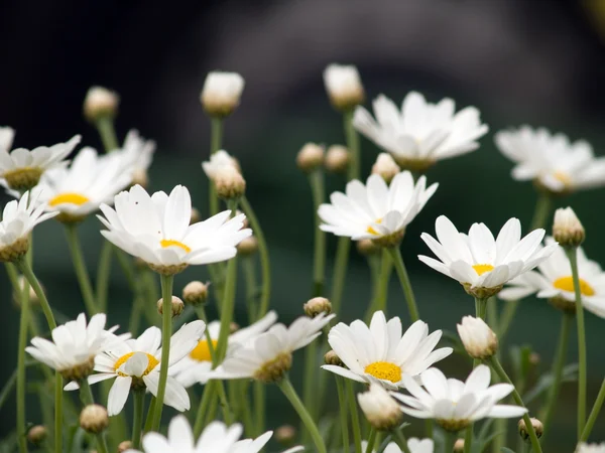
Input: need distance the unopened bud at x=568, y=228 to the yellow pollen disc at x=131, y=354
Output: 118 mm
Input: Roughly how far is point x=134, y=206 from the daisy flower at x=169, y=230 in the actual scene?
Output: 12 mm
Input: Give me the depth of point x=17, y=180.
Output: 363 mm
Input: Depth estimate for the daisy flower at x=169, y=230, please.
Output: 322 mm
Input: Camera distance of the unopened bud at x=568, y=228?
Output: 345 mm
Input: please estimate depth for the yellow pollen disc at x=131, y=354
Output: 321 mm
Input: Please determine how far apart the green stem at x=581, y=340 and point x=192, y=238 are.
Output: 102 mm
